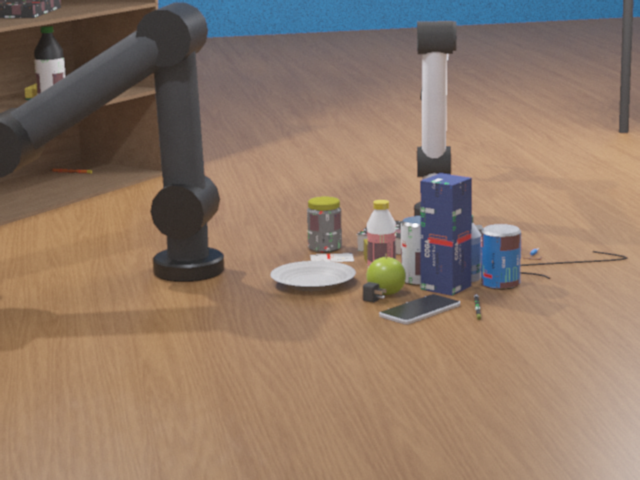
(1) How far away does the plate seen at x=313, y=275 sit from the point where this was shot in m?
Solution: 2.80 meters.
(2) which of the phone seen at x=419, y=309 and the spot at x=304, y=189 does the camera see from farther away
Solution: The spot at x=304, y=189.
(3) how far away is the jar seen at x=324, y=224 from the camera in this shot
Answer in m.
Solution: 2.94 meters.
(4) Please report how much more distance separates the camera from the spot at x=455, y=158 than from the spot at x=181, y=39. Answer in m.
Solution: 1.13 meters.
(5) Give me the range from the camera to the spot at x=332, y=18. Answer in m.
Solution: 6.28 meters.
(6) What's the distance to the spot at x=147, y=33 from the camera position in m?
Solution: 2.67 meters.
